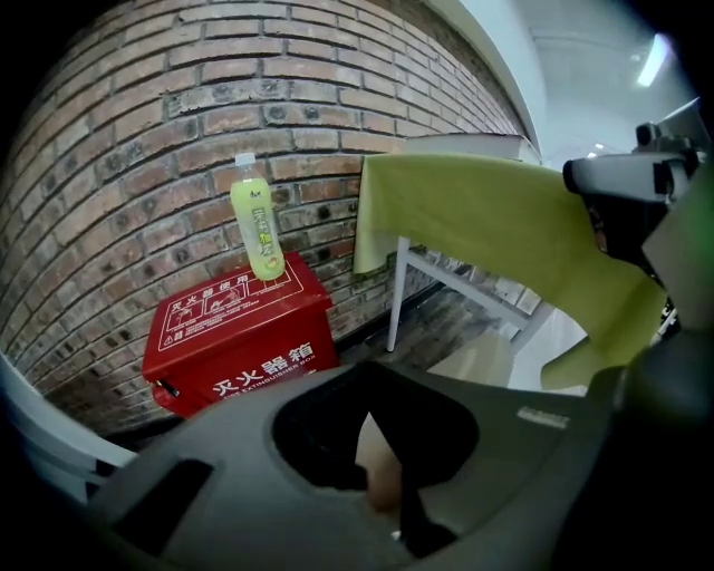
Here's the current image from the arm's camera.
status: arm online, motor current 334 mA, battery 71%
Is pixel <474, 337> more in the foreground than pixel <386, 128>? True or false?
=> false
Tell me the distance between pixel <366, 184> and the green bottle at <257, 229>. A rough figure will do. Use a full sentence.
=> Going straight from pixel <366, 184> to the green bottle at <257, 229> covers 12 inches.
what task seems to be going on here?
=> a gripper seems to be picking up or placing a drink on top of a red box.
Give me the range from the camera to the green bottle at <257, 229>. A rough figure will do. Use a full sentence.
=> The distance between the lens and the green bottle at <257, 229> is 9 inches.
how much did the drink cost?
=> can't tell from the photo
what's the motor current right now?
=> 334 mA
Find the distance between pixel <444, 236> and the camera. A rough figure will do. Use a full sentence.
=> Pixel <444, 236> is at a depth of 12 inches.
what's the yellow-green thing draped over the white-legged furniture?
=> a cloth, like a tablecloth
